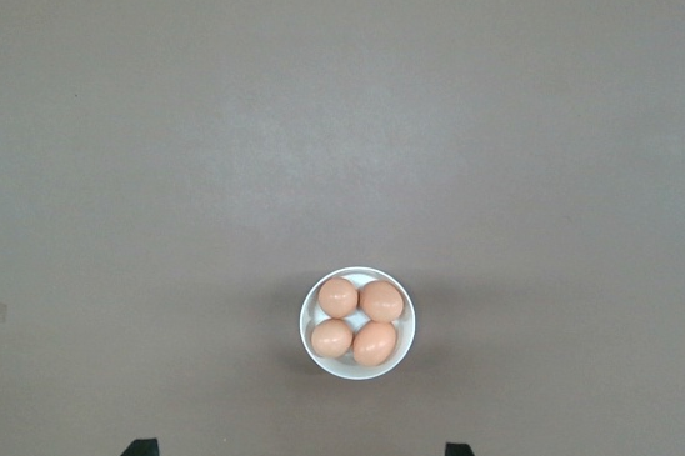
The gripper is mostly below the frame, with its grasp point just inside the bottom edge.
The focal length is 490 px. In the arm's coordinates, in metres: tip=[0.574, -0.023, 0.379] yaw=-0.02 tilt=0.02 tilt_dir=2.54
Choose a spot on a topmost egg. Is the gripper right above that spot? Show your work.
Topmost egg: pixel (336, 294)
Spot straight below the gripper: (330, 301)
Offset right in the image ≈ 0.008 m
Offset up in the image ≈ 0.007 m
Image right, in the arm's axes = (cos(yaw), sin(yaw)) = (cos(-0.02), sin(-0.02)) = (1.000, -0.020)
Image up, in the arm's axes = (-sin(yaw), cos(yaw)) = (0.020, 1.000)
Move = offset right · image right + offset up · image up = 0.008 · (1.000, -0.020) + 0.007 · (0.020, 1.000) = (0.008, 0.007) m
Target = tip + move = (0.574, -0.023) + (0.008, 0.007) = (0.582, -0.016) m
Length of the move = √(0.008² + 0.007²) = 0.011 m
Lined up (within 0.02 m)? 0.011 < 0.02, so yes
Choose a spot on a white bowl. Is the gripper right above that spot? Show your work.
White bowl: pixel (344, 367)
Spot straight below the gripper: (330, 301)
Offset right in the image ≈ 0.015 m
Offset up in the image ≈ -0.076 m
Image right, in the arm's axes = (cos(yaw), sin(yaw)) = (cos(-0.02), sin(-0.02)) = (1.000, -0.020)
Image up, in the arm's axes = (-sin(yaw), cos(yaw)) = (0.020, 1.000)
Move = offset right · image right + offset up · image up = 0.015 · (1.000, -0.020) + (-0.076) · (0.020, 1.000) = (0.013, -0.076) m
Target = tip + move = (0.574, -0.023) + (0.013, -0.076) = (0.587, -0.099) m
Length of the move = √(0.013² + (-0.076)²) = 0.077 m
Lined up (within 0.02 m)? 0.077 ≥ 0.02, so no
